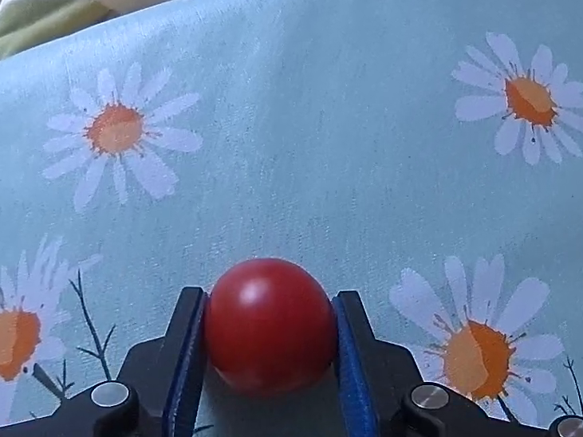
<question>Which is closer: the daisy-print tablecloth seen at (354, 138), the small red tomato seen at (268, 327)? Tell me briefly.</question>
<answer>Closer: the small red tomato</answer>
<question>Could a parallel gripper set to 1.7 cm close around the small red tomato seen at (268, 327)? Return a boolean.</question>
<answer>false</answer>
